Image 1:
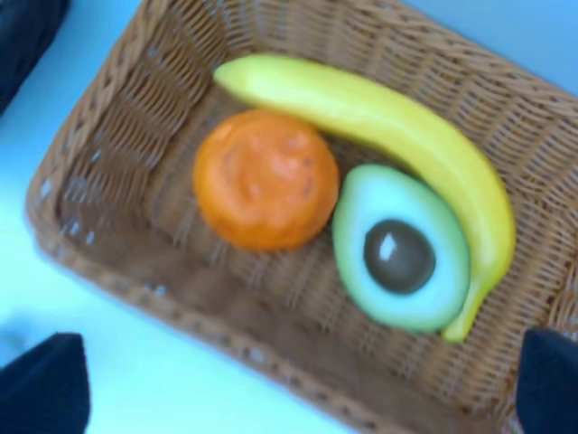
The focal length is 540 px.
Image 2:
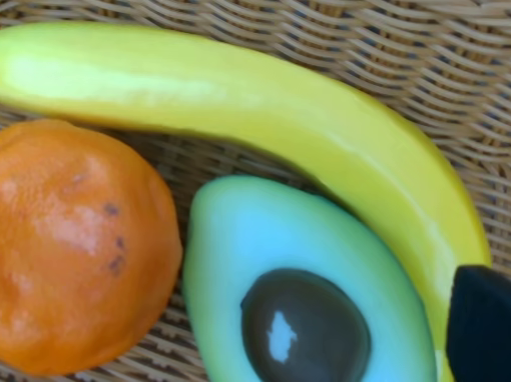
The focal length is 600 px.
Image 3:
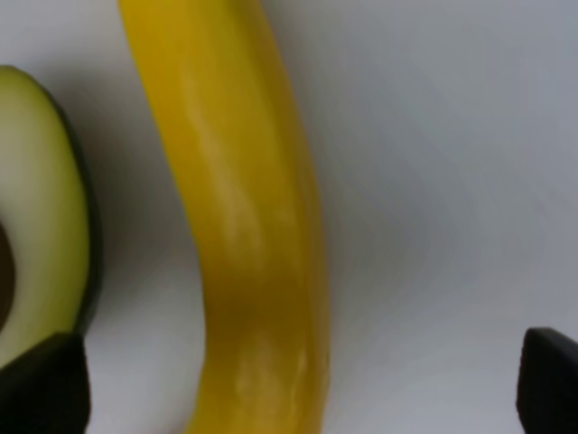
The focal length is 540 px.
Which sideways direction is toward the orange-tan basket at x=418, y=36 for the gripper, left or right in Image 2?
Right
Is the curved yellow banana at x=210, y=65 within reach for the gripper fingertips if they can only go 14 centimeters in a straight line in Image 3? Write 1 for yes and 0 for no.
1
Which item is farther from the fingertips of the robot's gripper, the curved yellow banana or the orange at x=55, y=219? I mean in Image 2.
The curved yellow banana
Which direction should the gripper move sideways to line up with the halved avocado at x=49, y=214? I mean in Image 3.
Left
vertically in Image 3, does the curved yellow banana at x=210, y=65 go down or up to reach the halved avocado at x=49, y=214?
Down
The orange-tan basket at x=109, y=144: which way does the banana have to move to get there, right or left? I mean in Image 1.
Left
